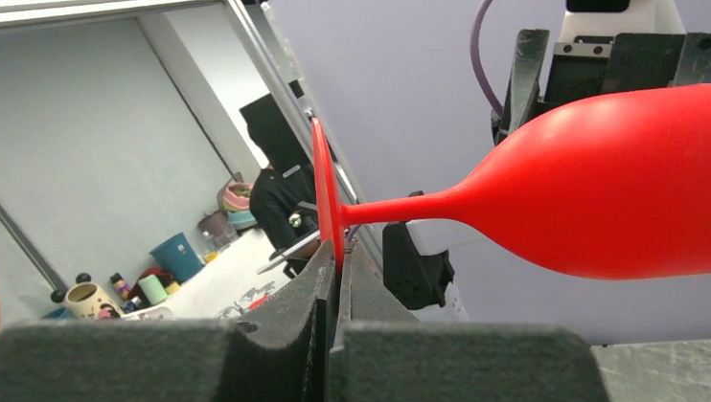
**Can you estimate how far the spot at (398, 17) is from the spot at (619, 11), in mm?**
514 millimeters

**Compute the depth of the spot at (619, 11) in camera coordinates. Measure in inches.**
11.3 inches

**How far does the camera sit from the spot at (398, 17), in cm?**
74.9 centimeters

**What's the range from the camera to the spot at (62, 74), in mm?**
2769 millimeters

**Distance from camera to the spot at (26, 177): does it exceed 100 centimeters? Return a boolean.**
true

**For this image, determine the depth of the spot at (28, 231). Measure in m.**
2.420 meters

